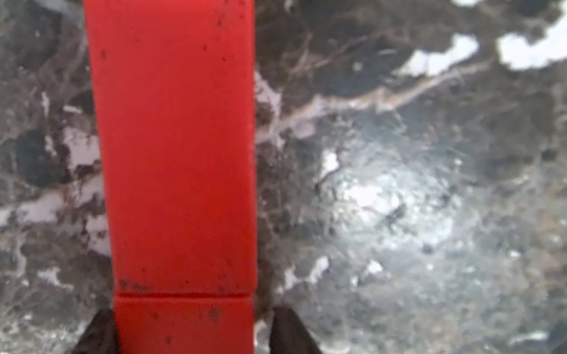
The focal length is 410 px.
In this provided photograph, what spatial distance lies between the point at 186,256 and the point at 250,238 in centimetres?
1.3

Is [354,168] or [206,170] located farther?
[354,168]

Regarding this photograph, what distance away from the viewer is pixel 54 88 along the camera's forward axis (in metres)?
0.08

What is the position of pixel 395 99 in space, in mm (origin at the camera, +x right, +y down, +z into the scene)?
(23, -16, 92)

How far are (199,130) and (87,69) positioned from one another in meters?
0.03

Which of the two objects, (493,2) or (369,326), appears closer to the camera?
(493,2)

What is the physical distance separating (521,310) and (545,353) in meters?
0.01

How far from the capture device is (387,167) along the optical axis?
98 mm

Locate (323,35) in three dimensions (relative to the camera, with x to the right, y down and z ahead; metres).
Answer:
(0.008, -0.027, 0.084)

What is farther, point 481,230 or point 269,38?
point 481,230

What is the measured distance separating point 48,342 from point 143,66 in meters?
0.08

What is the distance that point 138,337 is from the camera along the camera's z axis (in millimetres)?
89

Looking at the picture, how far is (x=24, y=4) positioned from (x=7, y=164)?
36 mm

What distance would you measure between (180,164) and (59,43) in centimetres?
3.7

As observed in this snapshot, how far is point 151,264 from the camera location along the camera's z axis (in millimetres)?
83

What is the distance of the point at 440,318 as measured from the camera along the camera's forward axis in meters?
0.12

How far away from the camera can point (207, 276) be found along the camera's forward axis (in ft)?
0.28

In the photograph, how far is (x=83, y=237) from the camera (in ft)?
0.32

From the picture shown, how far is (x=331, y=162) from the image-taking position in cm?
9.6

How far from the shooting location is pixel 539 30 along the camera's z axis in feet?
0.29

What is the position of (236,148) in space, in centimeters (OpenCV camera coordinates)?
(-0.9, -0.5, 7.6)
